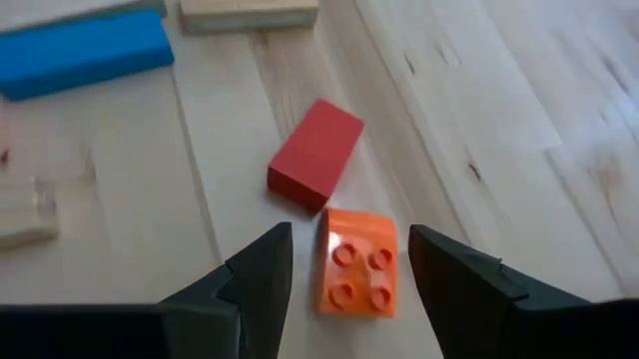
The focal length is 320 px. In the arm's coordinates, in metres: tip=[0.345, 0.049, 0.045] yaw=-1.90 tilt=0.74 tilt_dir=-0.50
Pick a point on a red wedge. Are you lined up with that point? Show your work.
Red wedge: pixel (315, 155)
Going straight down, the gripper lands at: (340, 249)
Gap right in the image ≈ -0.010 m
Gap up in the image ≈ 0.043 m
Image right, in the arm's axes = (cos(yaw), sin(yaw)) = (cos(-1.90), sin(-1.90)) = (-0.323, -0.946)
Image up, in the arm's axes = (-sin(yaw), cos(yaw)) = (0.946, -0.323)
Move = gap right × image right + gap up × image up = -0.010 × (-0.323, -0.946) + 0.043 × (0.946, -0.323) = (0.044, -0.004) m
Goal = tip + move = (0.345, 0.049) + (0.044, -0.004) = (0.389, 0.045) m
Length of the move = √(0.044² + (-0.004)²) = 0.044 m
Lined up (within 0.02 m)? 0.044 ≥ 0.02, so no
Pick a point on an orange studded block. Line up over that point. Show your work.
Orange studded block: pixel (360, 264)
Going straight down, the gripper lands at: (340, 249)
Gap right in the image ≈ 0.008 m
Gap up in the image ≈ -0.006 m
Image right, in the arm's axes = (cos(yaw), sin(yaw)) = (cos(-1.90), sin(-1.90)) = (-0.323, -0.946)
Image up, in the arm's axes = (-sin(yaw), cos(yaw)) = (0.946, -0.323)
Move = gap right × image right + gap up × image up = 0.008 × (-0.323, -0.946) + (-0.006) × (0.946, -0.323) = (-0.008, -0.006) m
Goal = tip + move = (0.345, 0.049) + (-0.008, -0.006) = (0.337, 0.043) m
Length of the move = √((-0.008)² + (-0.006)²) = 0.010 m
Lined up to begin with (within 0.02 m)? 0.010 < 0.02, so yes
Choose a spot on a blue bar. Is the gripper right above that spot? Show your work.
Blue bar: pixel (86, 55)
Going straight down, the gripper lands at: (340, 249)
Gap right in the image ≈ -0.120 m
Gap up in the image ≈ 0.087 m
Image right, in the arm's axes = (cos(yaw), sin(yaw)) = (cos(-1.90), sin(-1.90)) = (-0.323, -0.946)
Image up, in the arm's axes = (-sin(yaw), cos(yaw)) = (0.946, -0.323)
Move = gap right × image right + gap up × image up = -0.120 × (-0.323, -0.946) + 0.087 × (0.946, -0.323) = (0.121, 0.085) m
Goal = tip + move = (0.345, 0.049) + (0.121, 0.085) = (0.466, 0.134) m
Length of the move = √(0.121² + 0.085²) = 0.148 m
Lined up (within 0.02 m)? 0.148 ≥ 0.02, so no
